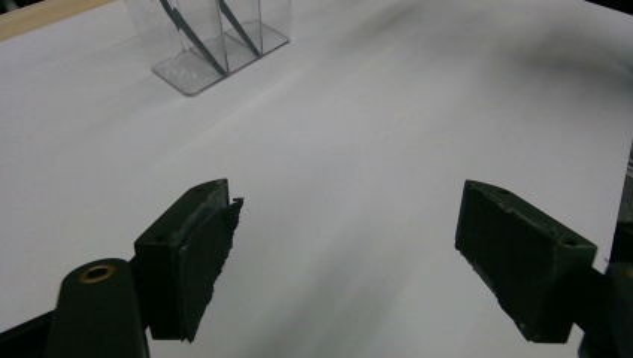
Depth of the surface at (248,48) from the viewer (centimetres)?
29cm.
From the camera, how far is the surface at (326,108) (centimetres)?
27cm.
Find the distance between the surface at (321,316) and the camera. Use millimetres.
176mm.
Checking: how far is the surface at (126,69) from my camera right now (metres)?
0.29m.
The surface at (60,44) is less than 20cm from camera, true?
No.
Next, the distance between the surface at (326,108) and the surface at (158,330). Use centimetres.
23cm.
